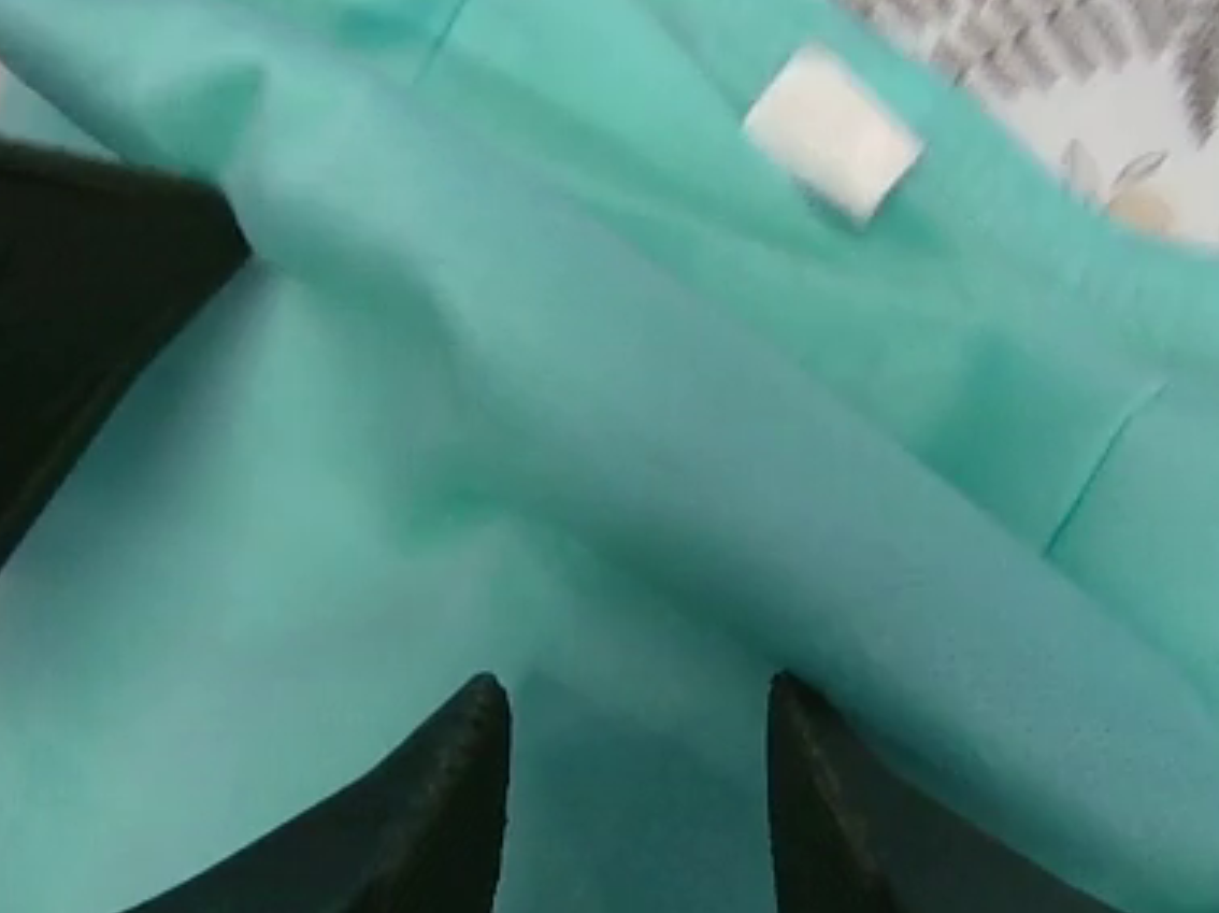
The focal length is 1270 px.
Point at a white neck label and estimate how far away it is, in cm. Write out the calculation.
Location: (833, 133)
Edge pixels: (772, 81), (894, 188)
Size in pixels = sqrt((894 - 772)^2 + (188 - 81)^2) = 162 px
Real size: about 2.5 cm
Depth = focal length * real size / size in pixels = 1270 * 2.5 / 162 = 19.6 cm
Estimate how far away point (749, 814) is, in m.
0.170
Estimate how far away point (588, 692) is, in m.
0.172
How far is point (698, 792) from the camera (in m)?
0.171
